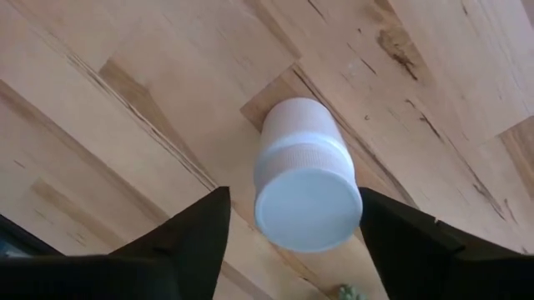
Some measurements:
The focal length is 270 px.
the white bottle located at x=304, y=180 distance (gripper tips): 2.6 cm
